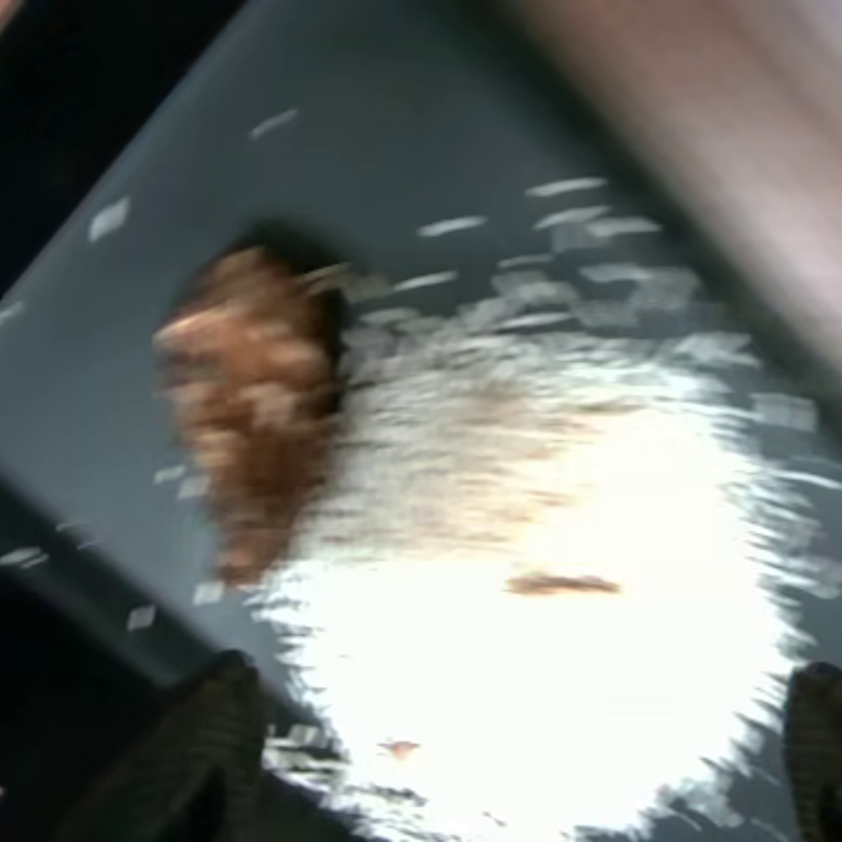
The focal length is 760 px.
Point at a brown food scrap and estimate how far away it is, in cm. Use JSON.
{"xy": [249, 330], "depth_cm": 15.3}
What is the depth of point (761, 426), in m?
0.18
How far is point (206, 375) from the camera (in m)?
0.15
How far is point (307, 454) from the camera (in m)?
0.16
